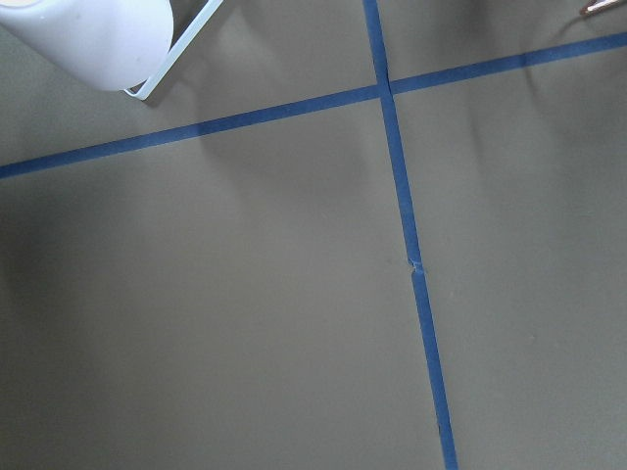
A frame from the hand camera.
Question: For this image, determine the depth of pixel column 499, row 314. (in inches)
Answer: 13.5 inches.

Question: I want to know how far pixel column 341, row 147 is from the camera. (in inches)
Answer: 13.5 inches.

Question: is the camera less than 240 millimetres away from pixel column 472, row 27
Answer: No.

